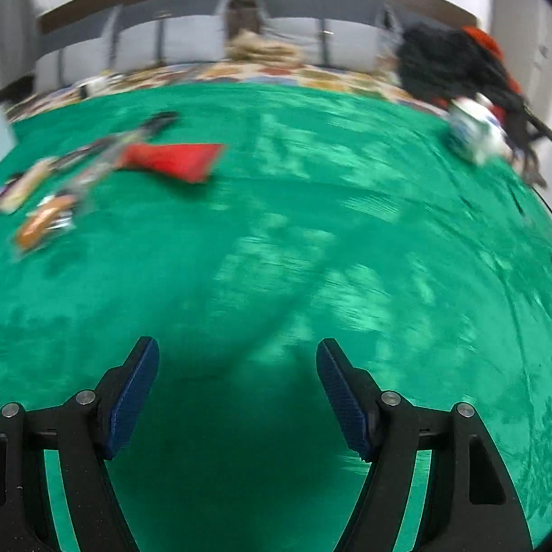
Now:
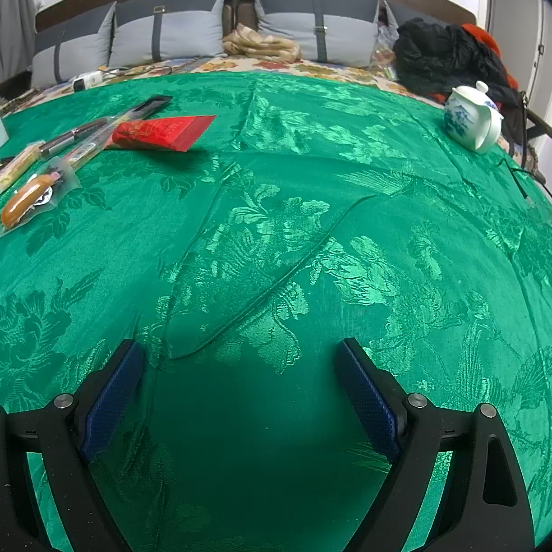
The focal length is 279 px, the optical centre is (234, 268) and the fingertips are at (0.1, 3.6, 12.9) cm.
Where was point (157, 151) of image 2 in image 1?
[168, 177]
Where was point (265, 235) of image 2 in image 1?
[271, 265]
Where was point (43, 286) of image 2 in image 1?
[67, 311]
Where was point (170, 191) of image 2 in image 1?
[182, 219]
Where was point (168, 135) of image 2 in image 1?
[179, 164]
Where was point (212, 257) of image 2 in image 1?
[222, 287]
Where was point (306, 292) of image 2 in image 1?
[308, 321]
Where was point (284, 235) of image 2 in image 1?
[288, 265]
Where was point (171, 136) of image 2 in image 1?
[182, 165]
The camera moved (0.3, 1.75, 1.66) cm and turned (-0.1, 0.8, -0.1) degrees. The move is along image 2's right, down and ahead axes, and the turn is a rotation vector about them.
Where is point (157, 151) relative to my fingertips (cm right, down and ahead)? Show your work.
Same point in image 1: (168, 177)
Lens distortion: too large to triangulate
Depth ~ 23.4 cm
Right of the camera ~ -7.1 cm
Down from the camera ~ -10.8 cm
Offset = (right, down, depth) - fingertips = (-7.1, -10.8, 23.4) - (0.1, 3.6, 12.9) = (-7.2, -14.4, 10.5) cm
Between the fingers? no
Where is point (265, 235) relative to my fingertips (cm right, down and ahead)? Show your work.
Same point in image 1: (271, 265)
Lens distortion: small
Corrected for the turn = (271, 265) rotated by (0.1, -0.8, 0.1) degrees = (267, 265)
Parallax in y = 265 - 235 = 30 px
Pixels from centre = 265 - 268 = -3 px
Depth = (focal length * move down - pixels from centre * move ahead) / parallax = (279 * 1.75 - (-3) * 1.66) / 30 = (488.25 - (-4.98)) / 30 = 493.23 / 30 = 16.4 cm
Right of the camera = (x - centre x) * depth / focal length = (265 - 234) * 16.4 / 279 = 1.8 cm
Down from the camera = (y - centre y) * depth / focal length = (235 - 268) * 16.4 / 279 = -1.9 cm
Offset = (right, down, depth) - fingertips = (1.8, -1.9, 16.4) - (0.1, 3.6, 12.9) = (1.7, -5.5, 3.5) cm
Between the fingers? no
